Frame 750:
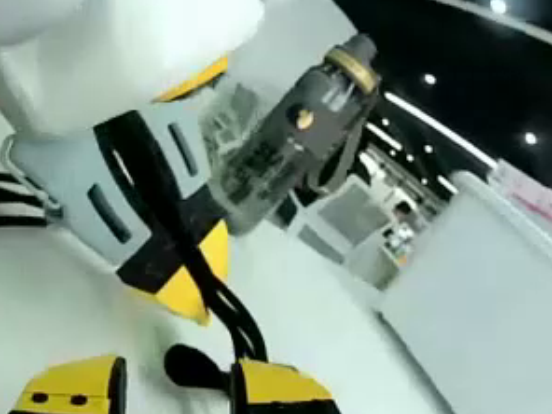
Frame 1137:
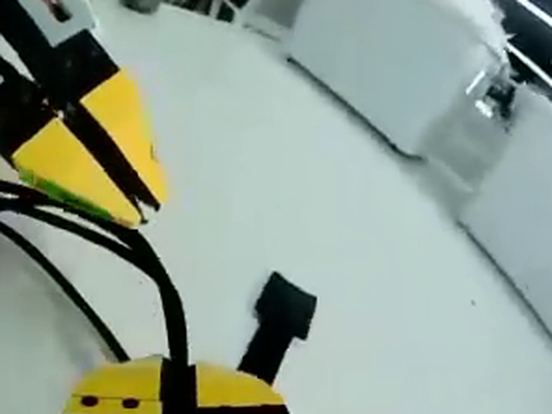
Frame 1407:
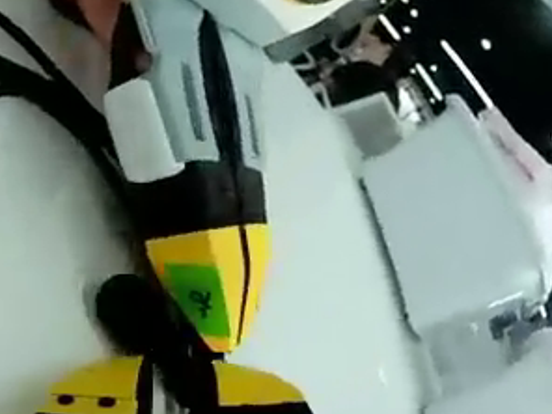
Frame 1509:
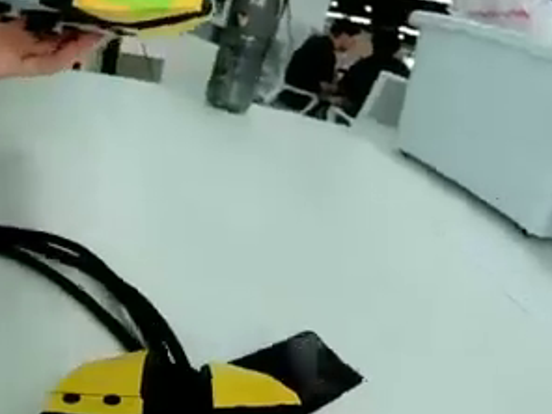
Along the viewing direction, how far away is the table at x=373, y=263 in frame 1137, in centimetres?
33.6 cm
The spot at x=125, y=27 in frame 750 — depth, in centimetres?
7.5 cm
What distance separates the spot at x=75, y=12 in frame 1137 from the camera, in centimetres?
11.8 cm
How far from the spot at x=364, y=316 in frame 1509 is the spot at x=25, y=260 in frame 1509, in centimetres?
17.2 cm
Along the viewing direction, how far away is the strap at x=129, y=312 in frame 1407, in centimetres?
11.9 cm
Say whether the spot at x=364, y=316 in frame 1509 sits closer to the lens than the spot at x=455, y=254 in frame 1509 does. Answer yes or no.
yes
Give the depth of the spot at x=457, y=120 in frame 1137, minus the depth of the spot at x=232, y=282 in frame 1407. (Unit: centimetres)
61.0 cm
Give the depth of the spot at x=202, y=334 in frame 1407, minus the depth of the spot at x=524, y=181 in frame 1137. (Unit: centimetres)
-39.4 cm
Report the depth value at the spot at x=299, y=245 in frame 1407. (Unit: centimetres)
31.8 cm
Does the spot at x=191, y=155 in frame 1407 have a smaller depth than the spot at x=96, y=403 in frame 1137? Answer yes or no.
no
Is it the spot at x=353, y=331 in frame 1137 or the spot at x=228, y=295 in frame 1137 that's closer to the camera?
the spot at x=228, y=295 in frame 1137
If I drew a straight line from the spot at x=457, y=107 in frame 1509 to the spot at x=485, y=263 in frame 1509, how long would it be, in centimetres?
37.2 cm
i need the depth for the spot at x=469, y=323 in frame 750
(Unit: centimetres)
53.6 cm
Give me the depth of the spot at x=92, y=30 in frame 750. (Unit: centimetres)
7.5 cm
